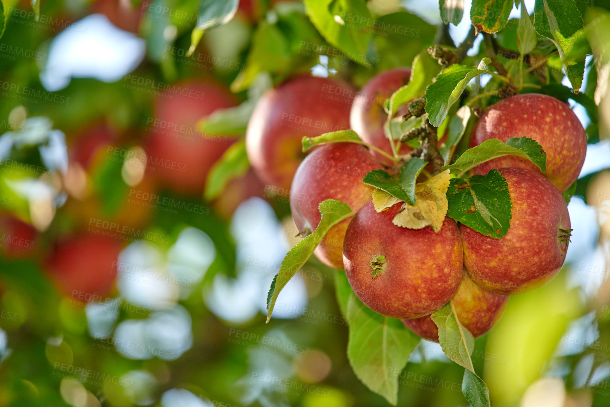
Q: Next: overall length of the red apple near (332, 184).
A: 71 mm
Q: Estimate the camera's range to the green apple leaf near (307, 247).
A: 487 mm
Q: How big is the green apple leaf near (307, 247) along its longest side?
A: 80 mm
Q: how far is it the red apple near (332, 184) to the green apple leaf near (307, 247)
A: 49 mm
